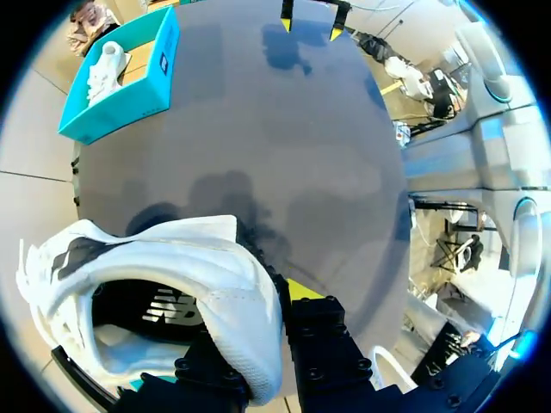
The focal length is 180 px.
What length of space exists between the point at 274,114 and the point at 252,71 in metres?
0.147

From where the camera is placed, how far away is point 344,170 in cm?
41.9

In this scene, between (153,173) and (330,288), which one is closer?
(153,173)

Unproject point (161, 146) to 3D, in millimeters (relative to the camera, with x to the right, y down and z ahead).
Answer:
(-256, -146, 338)

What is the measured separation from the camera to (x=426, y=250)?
1.505 meters

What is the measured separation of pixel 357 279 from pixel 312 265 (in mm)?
151

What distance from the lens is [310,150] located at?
40.2cm

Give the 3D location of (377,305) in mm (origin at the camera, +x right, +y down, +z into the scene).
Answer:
(331, 302, 458)

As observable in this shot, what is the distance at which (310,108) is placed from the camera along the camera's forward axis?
40.0 centimetres

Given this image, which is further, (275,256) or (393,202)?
(393,202)

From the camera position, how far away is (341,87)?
416 millimetres

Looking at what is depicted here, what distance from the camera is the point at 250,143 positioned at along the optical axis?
377mm

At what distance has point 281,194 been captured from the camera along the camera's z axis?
392mm

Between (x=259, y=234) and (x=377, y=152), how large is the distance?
393mm

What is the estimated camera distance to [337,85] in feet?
1.358

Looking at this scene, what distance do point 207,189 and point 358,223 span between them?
370mm

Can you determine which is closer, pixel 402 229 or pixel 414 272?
pixel 402 229
